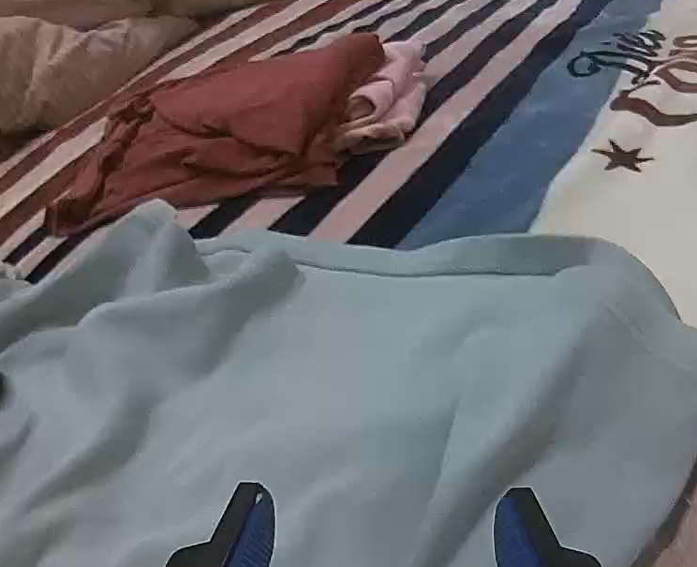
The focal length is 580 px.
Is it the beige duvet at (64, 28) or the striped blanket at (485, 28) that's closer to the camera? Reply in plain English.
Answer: I'd say the striped blanket.
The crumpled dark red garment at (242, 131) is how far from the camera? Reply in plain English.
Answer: Roughly 40.2cm.
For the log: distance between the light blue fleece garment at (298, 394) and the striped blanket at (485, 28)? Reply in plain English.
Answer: roughly 52.0cm
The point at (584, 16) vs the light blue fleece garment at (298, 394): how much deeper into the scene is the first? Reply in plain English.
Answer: Depth difference is 33.2cm.
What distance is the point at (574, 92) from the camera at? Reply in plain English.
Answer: Around 41.1cm.
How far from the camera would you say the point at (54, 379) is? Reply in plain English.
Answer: 26.2cm from the camera.
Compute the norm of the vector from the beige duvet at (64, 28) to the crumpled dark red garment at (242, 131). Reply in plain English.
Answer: About 59.2cm apart.
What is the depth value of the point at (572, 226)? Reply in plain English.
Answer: About 28.3cm.
